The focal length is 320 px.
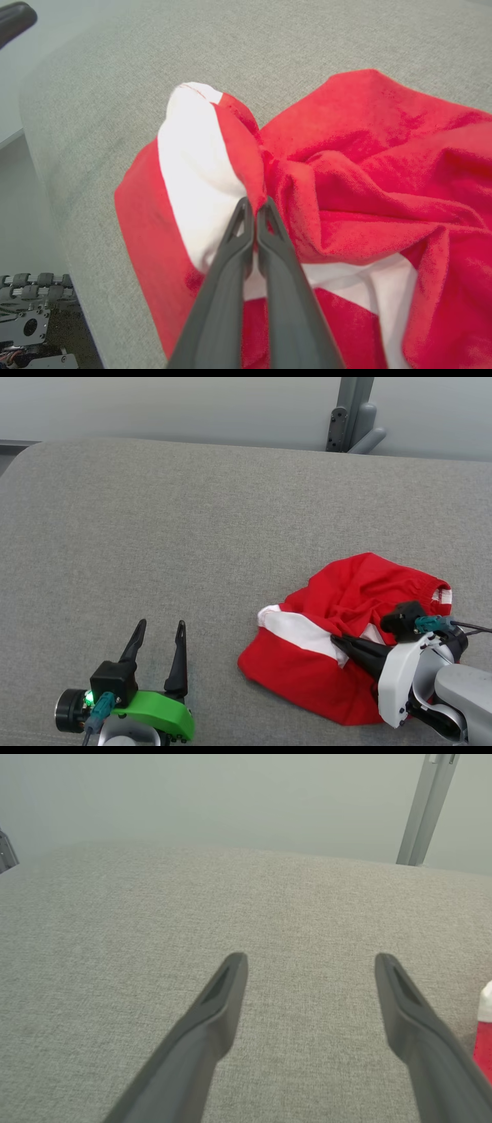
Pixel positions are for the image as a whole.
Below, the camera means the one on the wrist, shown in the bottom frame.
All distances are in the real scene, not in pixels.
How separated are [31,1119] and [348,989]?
19.8 centimetres

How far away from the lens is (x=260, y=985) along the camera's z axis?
0.231m

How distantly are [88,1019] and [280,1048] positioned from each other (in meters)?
0.123

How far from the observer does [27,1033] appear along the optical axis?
8.38 inches

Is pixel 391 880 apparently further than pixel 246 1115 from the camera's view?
Yes

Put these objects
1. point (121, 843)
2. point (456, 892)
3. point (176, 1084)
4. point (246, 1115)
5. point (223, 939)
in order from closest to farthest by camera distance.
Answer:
point (176, 1084) < point (246, 1115) < point (223, 939) < point (456, 892) < point (121, 843)

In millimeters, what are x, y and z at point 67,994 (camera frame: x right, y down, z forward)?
(-120, 38, 235)

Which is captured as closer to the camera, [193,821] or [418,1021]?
[418,1021]

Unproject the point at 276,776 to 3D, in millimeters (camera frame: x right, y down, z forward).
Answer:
(65, -348, 681)

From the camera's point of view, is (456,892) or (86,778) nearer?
(456,892)

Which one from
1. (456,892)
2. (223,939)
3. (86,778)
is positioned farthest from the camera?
(86,778)

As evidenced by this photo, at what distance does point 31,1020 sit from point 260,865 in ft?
0.895

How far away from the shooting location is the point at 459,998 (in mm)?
210

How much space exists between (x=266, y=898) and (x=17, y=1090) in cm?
23.4

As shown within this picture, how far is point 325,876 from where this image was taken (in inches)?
14.60

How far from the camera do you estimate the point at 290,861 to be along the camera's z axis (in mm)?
417

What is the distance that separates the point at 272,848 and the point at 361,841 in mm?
212

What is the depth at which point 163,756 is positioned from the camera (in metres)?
0.706

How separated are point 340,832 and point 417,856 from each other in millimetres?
202

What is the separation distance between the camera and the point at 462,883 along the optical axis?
1.205ft

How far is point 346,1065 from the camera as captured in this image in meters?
0.180

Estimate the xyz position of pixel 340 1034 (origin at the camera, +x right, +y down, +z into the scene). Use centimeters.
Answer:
(6.0, 6.2, 19.5)

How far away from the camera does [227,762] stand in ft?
2.256
